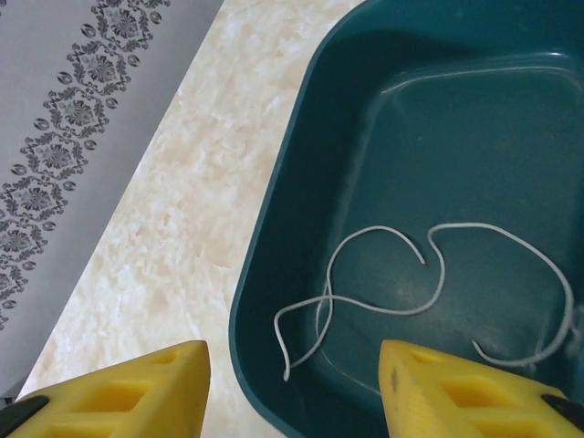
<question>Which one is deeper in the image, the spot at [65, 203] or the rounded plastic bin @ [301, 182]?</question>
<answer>the spot at [65, 203]</answer>
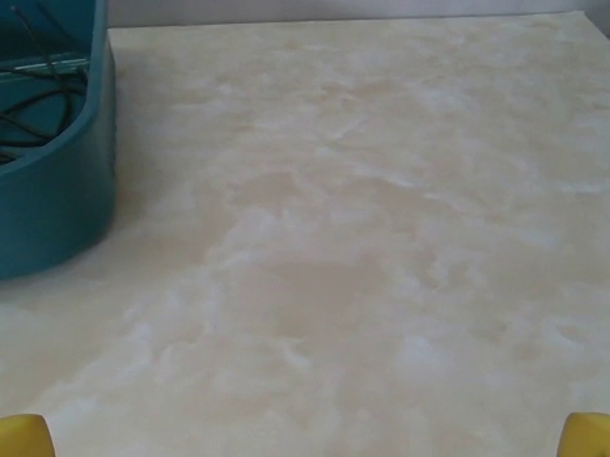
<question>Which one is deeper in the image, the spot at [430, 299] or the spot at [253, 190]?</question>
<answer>the spot at [253, 190]</answer>
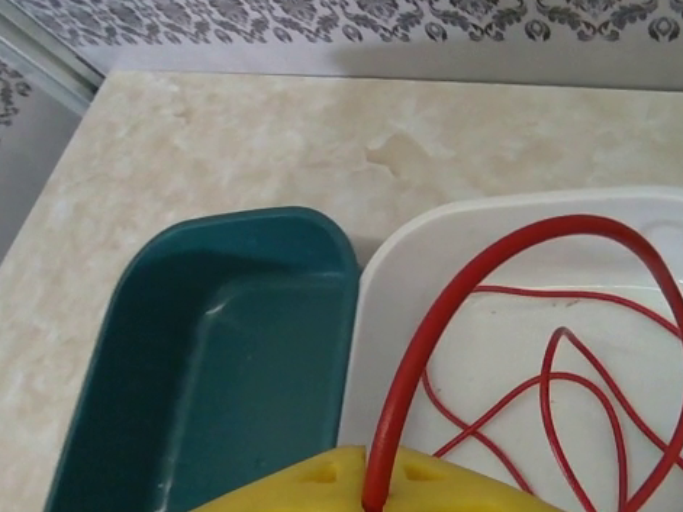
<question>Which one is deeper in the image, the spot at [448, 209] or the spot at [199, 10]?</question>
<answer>the spot at [199, 10]</answer>
